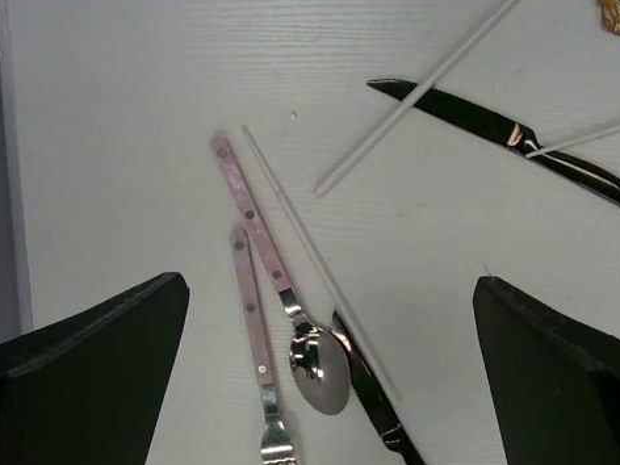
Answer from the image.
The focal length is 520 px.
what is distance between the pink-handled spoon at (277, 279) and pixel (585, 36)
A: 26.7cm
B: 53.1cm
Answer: A
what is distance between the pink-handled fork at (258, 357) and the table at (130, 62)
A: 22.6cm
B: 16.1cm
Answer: A
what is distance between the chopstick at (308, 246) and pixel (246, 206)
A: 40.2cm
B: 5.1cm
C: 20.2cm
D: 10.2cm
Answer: B
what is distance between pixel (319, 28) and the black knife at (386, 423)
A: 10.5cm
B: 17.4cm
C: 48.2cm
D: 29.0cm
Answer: D
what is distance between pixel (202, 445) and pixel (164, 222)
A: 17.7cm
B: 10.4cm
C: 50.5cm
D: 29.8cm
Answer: A
